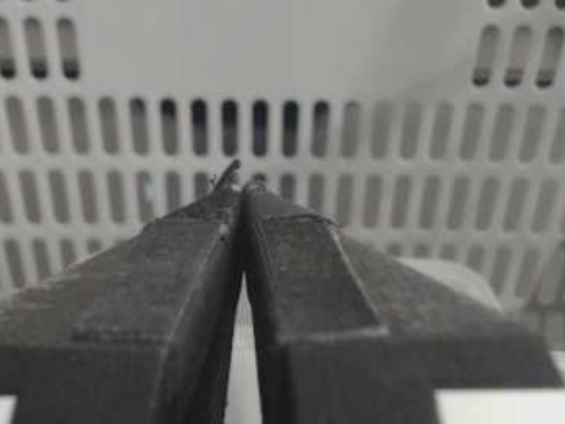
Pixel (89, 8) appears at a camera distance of 42.0 centimetres.
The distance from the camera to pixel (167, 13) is 42.4 centimetres.
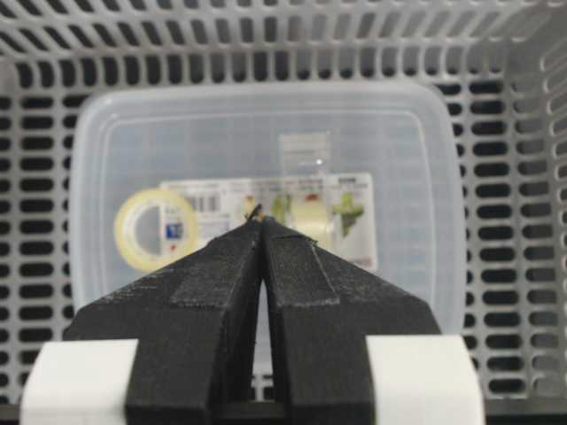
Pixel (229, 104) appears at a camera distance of 32.1 centimetres.
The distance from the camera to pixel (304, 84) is 32.1 centimetres.
